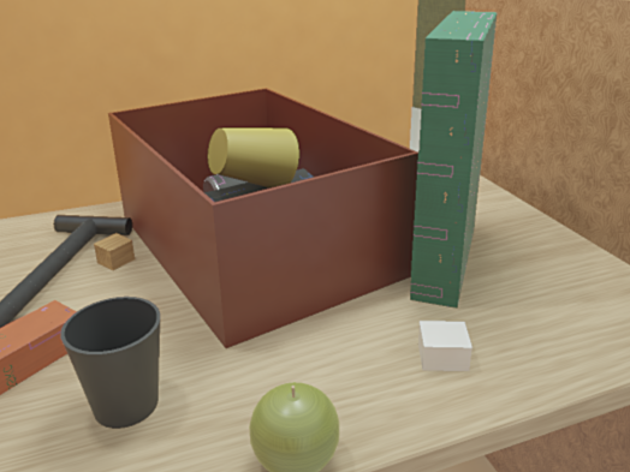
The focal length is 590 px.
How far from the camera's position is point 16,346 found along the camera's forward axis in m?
0.593

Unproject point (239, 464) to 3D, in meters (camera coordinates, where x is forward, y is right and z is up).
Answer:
(0.514, -0.063, -0.190)

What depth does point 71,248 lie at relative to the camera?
0.804 meters

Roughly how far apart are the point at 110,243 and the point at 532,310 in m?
0.540

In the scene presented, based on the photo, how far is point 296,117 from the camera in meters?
0.903

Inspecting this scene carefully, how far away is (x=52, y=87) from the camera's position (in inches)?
39.88

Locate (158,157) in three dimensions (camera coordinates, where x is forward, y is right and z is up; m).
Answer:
(0.684, -0.182, 0.091)

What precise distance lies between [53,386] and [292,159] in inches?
14.68

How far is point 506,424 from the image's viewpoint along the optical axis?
1.797ft

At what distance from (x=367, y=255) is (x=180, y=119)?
0.394 m

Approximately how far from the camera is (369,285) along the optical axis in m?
0.729

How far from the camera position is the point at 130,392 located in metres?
0.529

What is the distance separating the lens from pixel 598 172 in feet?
2.755

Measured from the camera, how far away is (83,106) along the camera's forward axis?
1045 millimetres

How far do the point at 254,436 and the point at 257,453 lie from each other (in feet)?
0.042

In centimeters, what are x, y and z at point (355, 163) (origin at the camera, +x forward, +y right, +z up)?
(79.9, 5.5, 9.9)
